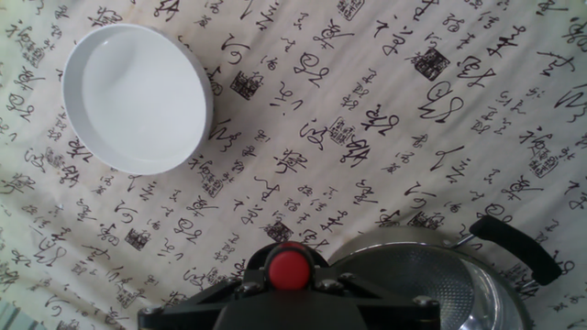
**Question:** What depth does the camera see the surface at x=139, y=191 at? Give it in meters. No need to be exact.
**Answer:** Roughly 0.63 m.

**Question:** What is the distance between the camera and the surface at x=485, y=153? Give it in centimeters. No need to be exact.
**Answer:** The depth is 52 cm.

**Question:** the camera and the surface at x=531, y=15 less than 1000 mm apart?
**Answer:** Yes.

